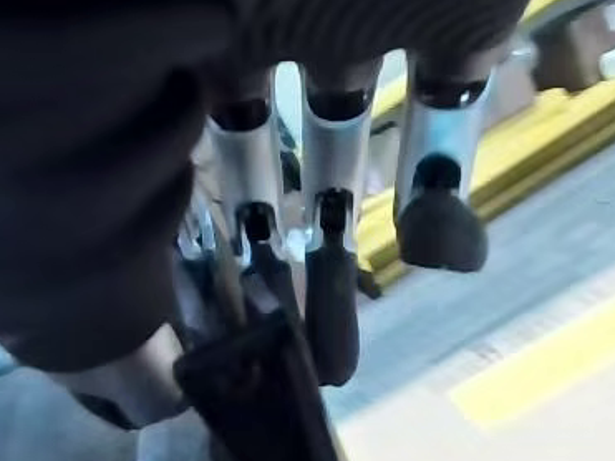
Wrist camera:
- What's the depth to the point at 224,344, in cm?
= 10.1
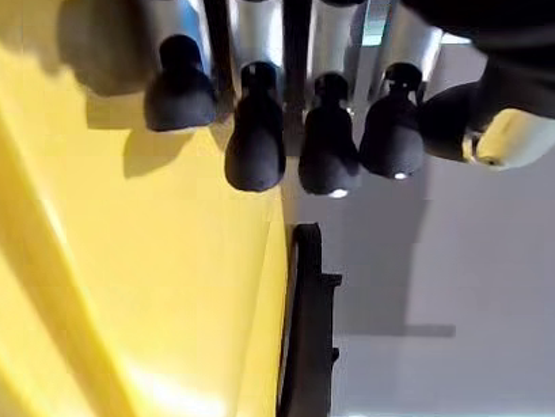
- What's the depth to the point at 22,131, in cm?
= 6.8
